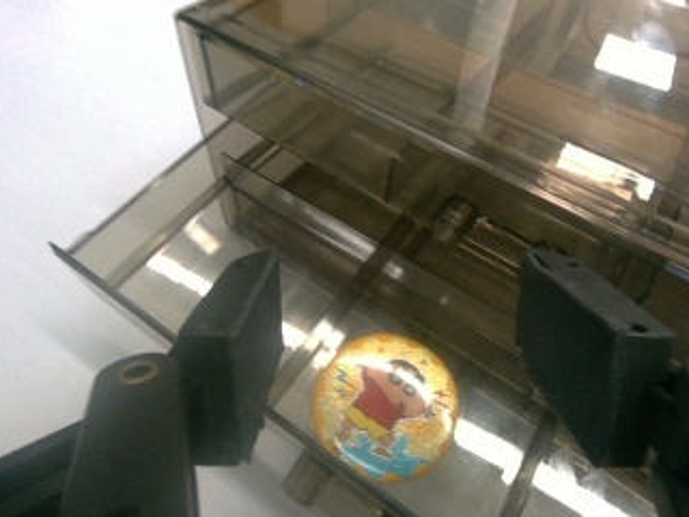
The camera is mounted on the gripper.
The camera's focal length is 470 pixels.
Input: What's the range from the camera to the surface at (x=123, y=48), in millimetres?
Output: Roughly 308 millimetres.
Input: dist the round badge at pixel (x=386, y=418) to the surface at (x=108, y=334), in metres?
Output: I get 0.123 metres.
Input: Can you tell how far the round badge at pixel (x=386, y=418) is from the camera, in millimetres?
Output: 133 millimetres or so.
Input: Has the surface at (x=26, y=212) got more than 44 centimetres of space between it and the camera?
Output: nope
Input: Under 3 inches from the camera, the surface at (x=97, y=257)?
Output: nope
